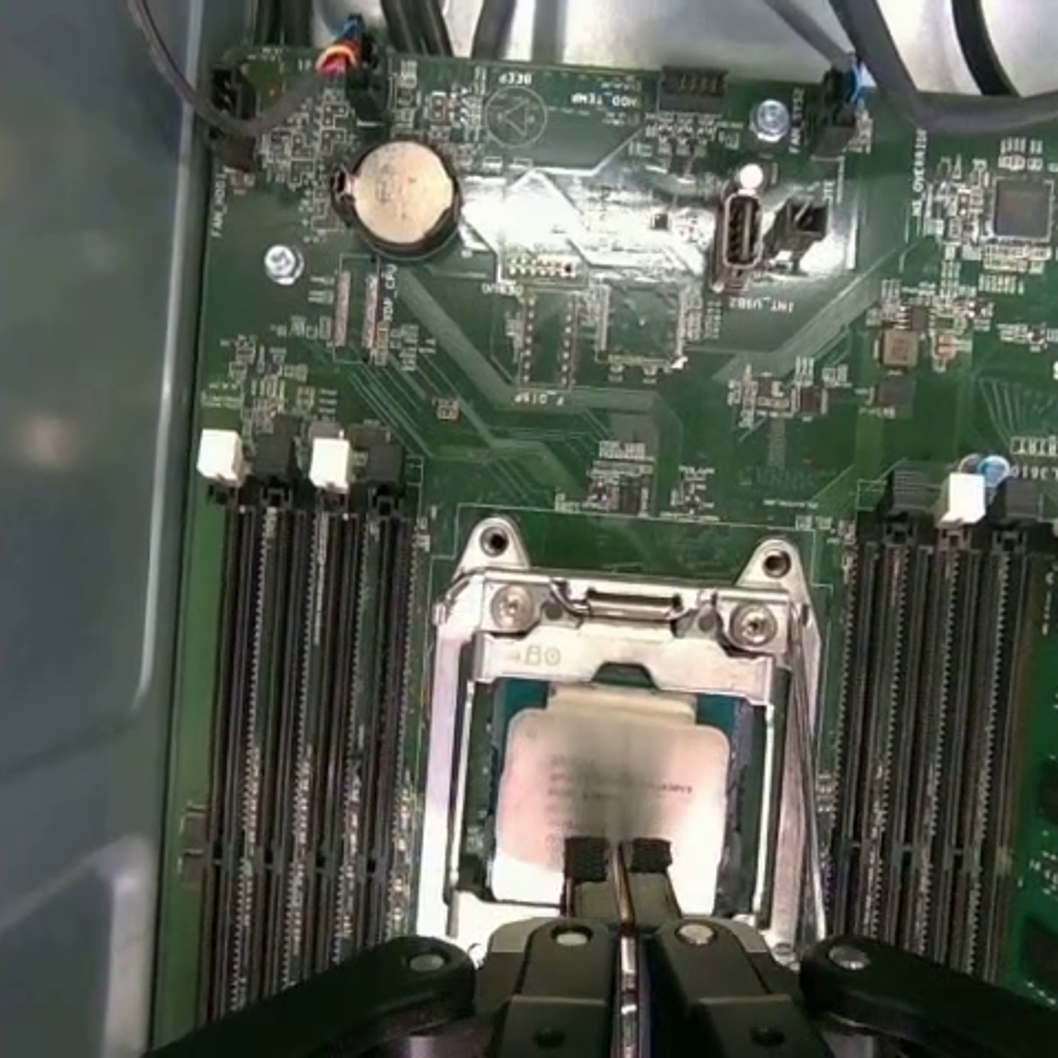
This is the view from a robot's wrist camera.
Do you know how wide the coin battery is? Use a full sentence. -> The true width of the coin battery is 2.2 cm.
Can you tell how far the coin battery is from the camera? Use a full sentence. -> The picture puts the coin battery at a depth of 16.8 cm.
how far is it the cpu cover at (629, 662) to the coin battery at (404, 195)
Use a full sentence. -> The coin battery lies at a distance from the cpu cover of about 10.0 cm.
